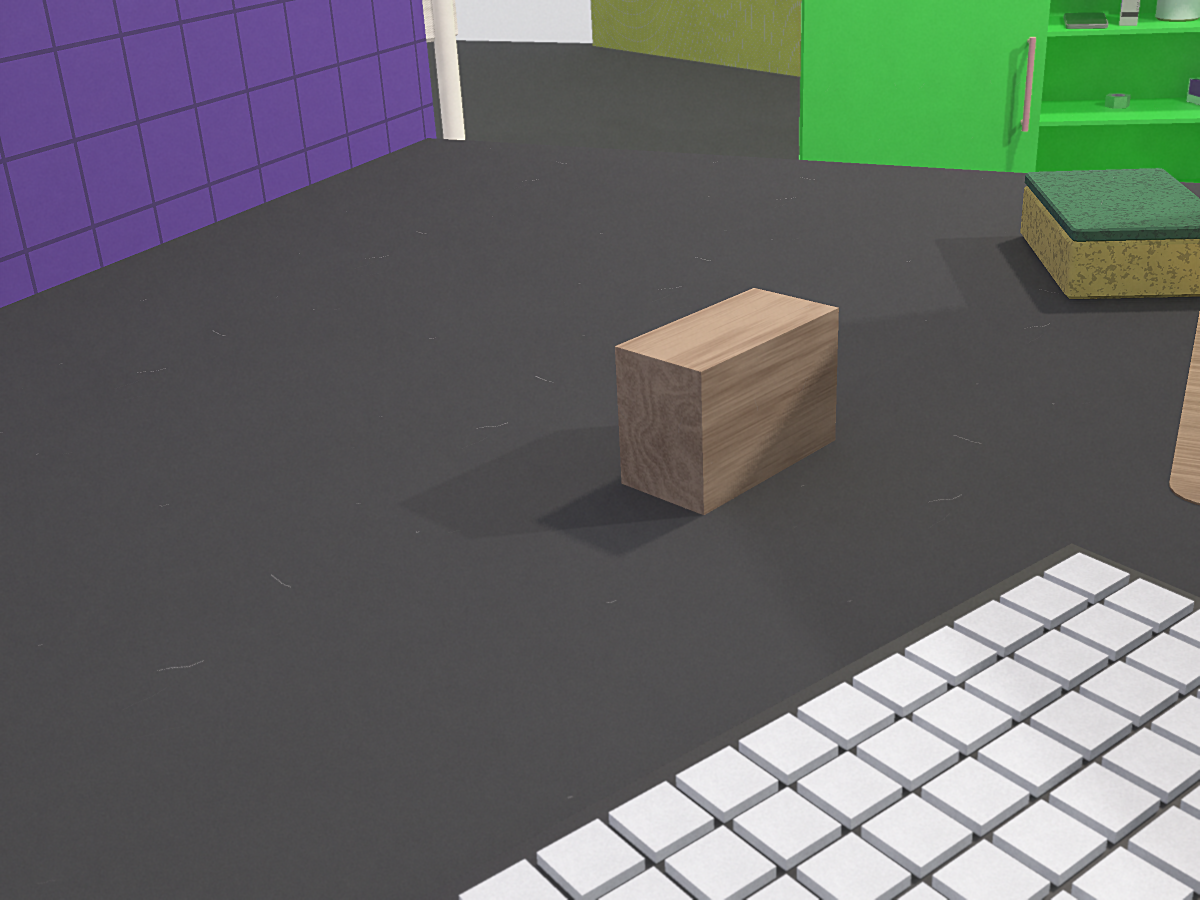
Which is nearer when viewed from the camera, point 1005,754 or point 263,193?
point 1005,754

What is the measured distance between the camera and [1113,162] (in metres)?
2.59

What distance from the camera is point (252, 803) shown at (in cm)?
32.4

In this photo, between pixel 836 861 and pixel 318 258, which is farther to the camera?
pixel 318 258

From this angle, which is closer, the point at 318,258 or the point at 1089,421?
the point at 1089,421

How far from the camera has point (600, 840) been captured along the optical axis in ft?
0.92

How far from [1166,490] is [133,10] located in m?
0.59

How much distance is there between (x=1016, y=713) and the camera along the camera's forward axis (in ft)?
1.03

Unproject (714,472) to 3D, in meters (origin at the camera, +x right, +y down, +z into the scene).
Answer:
(0.038, 0.007, 0.443)

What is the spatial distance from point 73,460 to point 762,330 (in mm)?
266

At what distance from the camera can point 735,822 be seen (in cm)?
28.5

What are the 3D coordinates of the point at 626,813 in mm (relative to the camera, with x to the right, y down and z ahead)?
(6, 78, 288)

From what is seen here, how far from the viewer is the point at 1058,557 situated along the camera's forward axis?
38.2cm

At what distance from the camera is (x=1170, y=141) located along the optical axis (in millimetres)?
2555

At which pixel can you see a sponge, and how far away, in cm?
(1114, 232), 59.8 cm

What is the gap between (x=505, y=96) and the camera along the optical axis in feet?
15.14

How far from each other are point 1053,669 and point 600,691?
4.56 inches

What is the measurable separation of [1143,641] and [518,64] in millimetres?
5135
